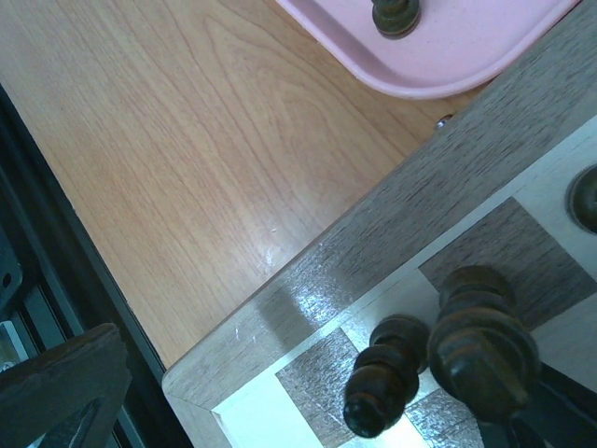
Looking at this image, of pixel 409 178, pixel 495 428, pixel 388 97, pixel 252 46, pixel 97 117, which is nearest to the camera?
pixel 495 428

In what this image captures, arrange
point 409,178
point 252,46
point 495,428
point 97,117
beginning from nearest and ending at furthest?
point 495,428
point 409,178
point 252,46
point 97,117

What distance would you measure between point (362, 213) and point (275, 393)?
69 millimetres

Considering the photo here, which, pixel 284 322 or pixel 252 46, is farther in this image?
pixel 252 46

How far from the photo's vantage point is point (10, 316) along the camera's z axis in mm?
236

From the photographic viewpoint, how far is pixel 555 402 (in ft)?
0.21

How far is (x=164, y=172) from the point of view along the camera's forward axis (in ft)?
0.57

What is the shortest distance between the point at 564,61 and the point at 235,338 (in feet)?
0.42

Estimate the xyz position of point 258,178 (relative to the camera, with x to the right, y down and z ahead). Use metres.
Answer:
(-0.017, -0.019, 0.153)

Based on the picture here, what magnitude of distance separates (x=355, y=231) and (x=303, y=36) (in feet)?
0.27

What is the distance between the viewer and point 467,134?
9.7 centimetres

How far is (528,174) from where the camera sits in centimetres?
9.2

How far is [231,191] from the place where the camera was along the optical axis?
159 mm

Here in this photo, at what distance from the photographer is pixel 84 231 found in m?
0.23

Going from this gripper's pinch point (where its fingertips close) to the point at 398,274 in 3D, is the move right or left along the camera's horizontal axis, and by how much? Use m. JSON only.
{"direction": "right", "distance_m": 0.028}

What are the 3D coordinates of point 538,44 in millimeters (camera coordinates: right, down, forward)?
(60, -45, 91)

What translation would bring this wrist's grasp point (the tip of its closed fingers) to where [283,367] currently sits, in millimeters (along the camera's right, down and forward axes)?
(-6, 15, 28)

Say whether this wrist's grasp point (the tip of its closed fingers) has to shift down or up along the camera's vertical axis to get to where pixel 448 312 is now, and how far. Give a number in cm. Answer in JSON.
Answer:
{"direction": "up", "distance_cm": 1.7}

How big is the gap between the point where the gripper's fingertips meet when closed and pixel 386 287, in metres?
0.03

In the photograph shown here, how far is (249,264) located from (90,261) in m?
0.13

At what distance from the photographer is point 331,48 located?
12.2cm

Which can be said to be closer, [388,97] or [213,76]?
[388,97]

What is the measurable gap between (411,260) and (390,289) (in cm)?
1.1

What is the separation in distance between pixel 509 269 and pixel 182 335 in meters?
0.14

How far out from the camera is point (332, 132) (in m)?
0.14

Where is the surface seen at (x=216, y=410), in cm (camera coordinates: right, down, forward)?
(-3.1, 7.0, 13.6)
